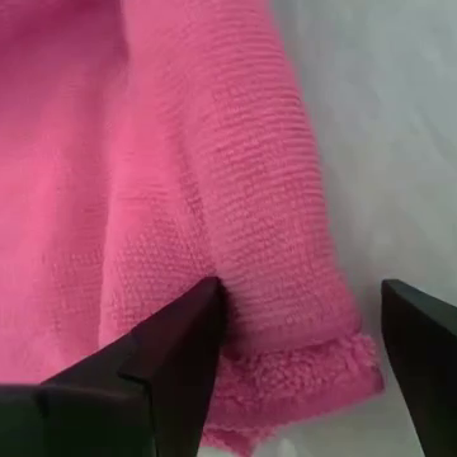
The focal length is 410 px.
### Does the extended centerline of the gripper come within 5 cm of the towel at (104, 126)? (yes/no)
no

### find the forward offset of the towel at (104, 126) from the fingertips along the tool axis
1.7 in

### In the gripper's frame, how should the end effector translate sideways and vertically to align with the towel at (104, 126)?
left by 2.5 in, up by 1.7 in

